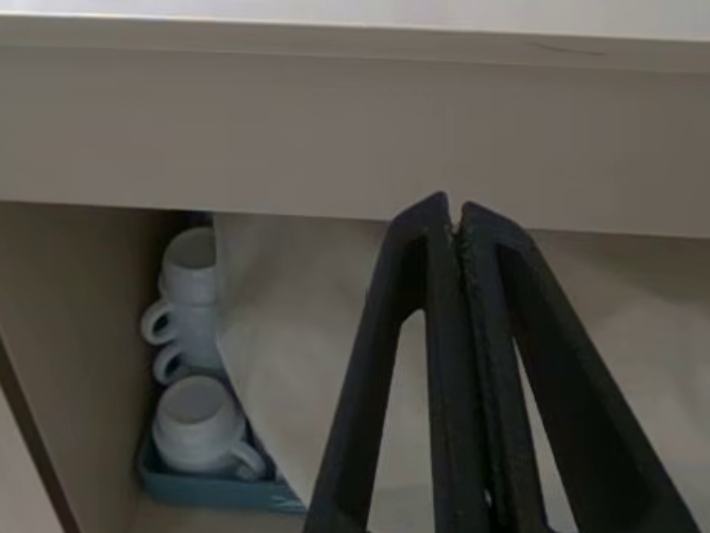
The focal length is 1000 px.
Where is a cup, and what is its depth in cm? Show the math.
Position in the image: (200, 420)
Edges: (175, 383), (221, 475)
Apparent span = sqrt((221 - 175)^2 + (475 - 383)^2) = 103 px
Physical span ≈ 8.1 cm
Depth = focal length * physical span / apparent span = 1000 * 8.1 / 103 = 78.6 cm
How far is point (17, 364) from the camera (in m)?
0.583
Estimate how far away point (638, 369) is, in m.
0.683
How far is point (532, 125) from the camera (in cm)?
42.4
